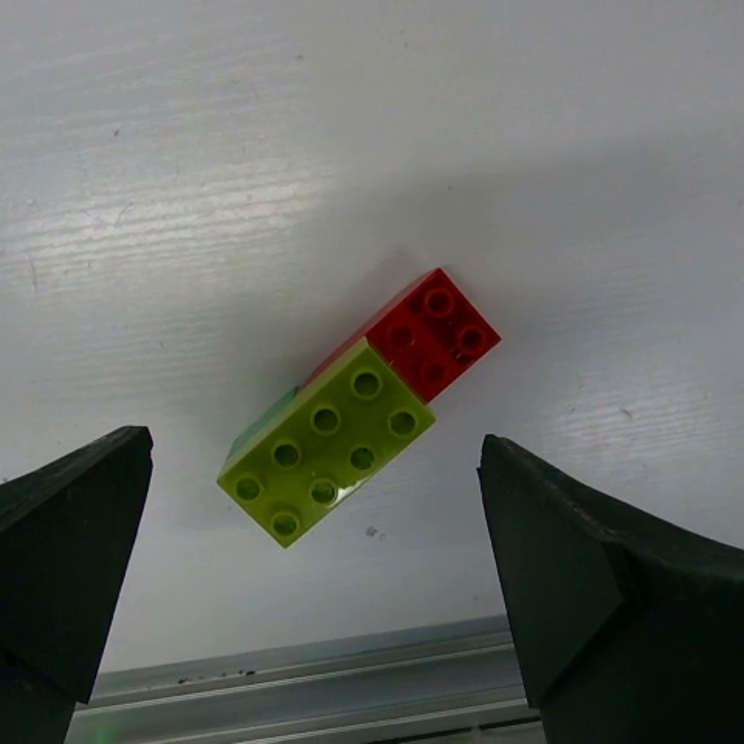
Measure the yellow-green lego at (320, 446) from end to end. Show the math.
True size ≈ 6.3 cm
Endpoints: (247, 511), (400, 378)
Apparent size = sqrt((400 - 247)^2 + (511 - 378)^2) = 203 px
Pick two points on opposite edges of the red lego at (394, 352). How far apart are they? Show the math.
True size ≈ 3.3 cm
Endpoints: (367, 321), (433, 397)
Apparent size = sqrt((433 - 367)^2 + (397 - 321)^2) = 101 px
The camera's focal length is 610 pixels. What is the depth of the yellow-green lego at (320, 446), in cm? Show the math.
Depth = focal length * true size / apparent size = 610 * 6.3 / 203 = 18.9 cm
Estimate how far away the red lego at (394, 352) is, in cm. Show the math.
Depth = focal length * true size / apparent size = 610 * 3.3 / 101 = 19.9 cm
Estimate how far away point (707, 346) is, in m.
0.217
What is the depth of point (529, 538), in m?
0.111
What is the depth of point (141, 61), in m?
0.194
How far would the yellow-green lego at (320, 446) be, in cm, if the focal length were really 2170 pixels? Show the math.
Depth = focal length * true size / apparent size = 2170 * 6.3 / 203 = 67.3 cm
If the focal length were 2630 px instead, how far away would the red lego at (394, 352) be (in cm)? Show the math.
Depth = focal length * true size / apparent size = 2630 * 3.3 / 101 = 85.9 cm
